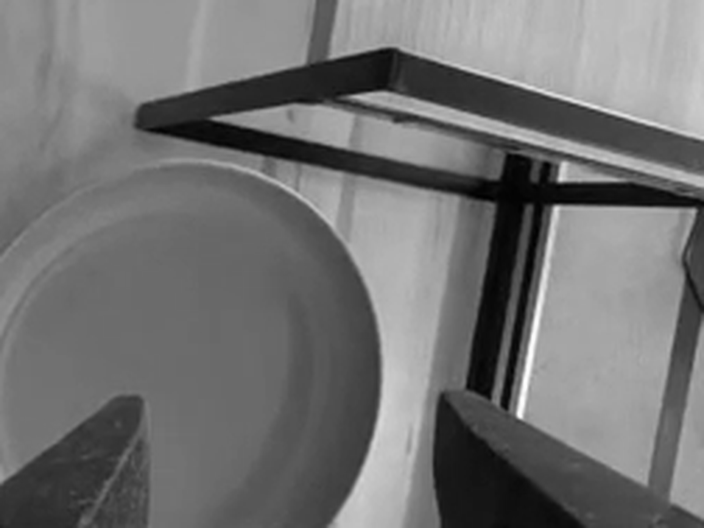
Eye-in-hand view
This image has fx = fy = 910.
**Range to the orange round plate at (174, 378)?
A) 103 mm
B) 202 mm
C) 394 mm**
C)

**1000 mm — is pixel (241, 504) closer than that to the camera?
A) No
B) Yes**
B)

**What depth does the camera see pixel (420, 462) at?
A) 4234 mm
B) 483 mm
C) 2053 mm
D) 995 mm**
B)

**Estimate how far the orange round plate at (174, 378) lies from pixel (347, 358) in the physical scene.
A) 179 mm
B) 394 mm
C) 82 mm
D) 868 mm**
C)

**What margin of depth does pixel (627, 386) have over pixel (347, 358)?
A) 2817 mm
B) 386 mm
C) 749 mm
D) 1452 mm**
D)

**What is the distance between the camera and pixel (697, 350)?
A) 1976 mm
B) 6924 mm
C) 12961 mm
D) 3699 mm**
A)

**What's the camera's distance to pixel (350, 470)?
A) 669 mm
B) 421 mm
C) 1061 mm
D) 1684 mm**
B)

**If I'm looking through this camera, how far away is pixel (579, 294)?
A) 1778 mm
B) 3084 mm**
A)

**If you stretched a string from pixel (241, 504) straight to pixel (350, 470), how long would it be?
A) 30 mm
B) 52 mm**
B)

